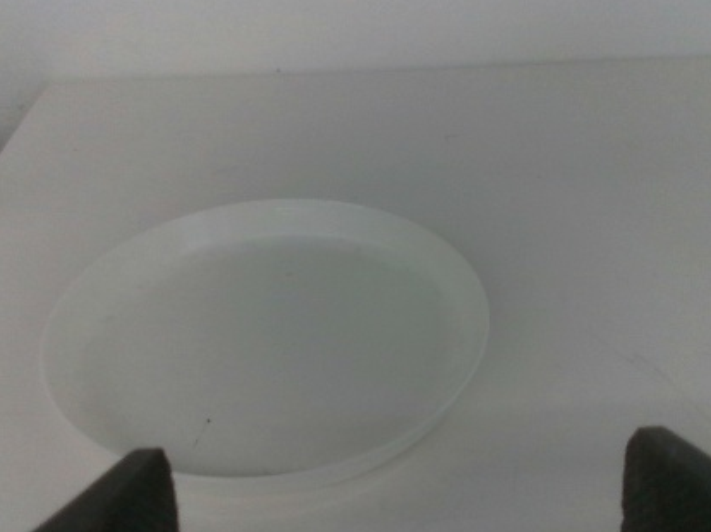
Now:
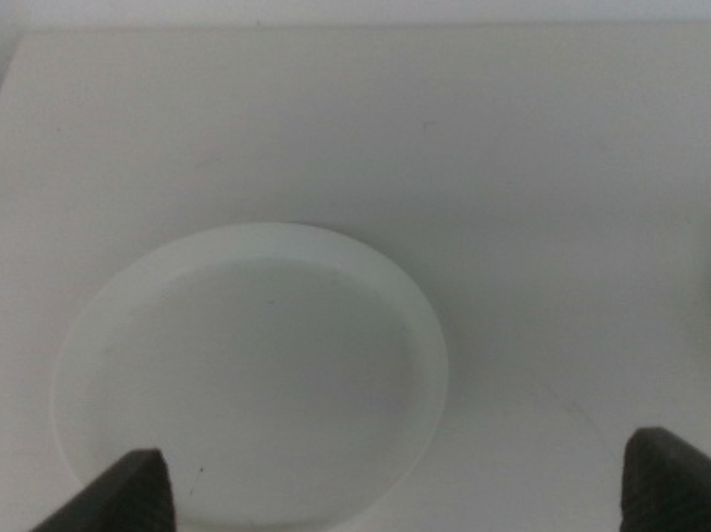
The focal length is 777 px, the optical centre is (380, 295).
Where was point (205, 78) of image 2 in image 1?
[224, 109]
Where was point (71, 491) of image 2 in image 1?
[55, 448]
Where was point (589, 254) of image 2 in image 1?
[633, 230]
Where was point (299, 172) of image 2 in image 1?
[319, 175]
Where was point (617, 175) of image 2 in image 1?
[652, 169]
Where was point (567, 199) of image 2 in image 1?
[602, 188]
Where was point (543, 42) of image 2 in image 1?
[560, 76]
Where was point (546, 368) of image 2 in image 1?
[600, 325]
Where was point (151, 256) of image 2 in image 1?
[161, 228]
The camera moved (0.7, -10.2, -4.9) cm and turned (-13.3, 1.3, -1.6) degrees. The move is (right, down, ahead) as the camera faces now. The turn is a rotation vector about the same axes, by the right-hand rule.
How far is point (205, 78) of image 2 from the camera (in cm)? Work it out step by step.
Match in image 1: (224, 109)
Lens distortion: small
With the camera's turn undone = (224, 109) rotated by (13.3, -1.3, 1.6) degrees = (199, -104)
Disparity in y = -104 − 78 = -182 px
Pixels from centre = -104 − 295 = -399 px
Depth = (focal length × move down − pixels from centre × move ahead) ÷ disparity = (777 × (-10.2) − (-399) × (-4.9)) ÷ (-182) = (-7925.4 − 1955.1) ÷ (-182) = -9880.5 ÷ (-182) = 54.3 cm
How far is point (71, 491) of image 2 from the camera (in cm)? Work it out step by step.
Match in image 1: (55, 448)
Lens distortion: small
With the camera's turn undone = (55, 448) rotated by (13.3, -1.3, 1.6) degrees = (38, 257)
Disparity in y = 257 − 491 = -234 px
Pixels from centre = 257 − 295 = -38 px
Depth = (focal length × move down − pixels from centre × move ahead) ÷ disparity = (777 × (-10.2) − (-38) × (-4.9)) ÷ (-234) = (-7925.4 − 186.2) ÷ (-234) = -8111.6 ÷ (-234) = 34.7 cm
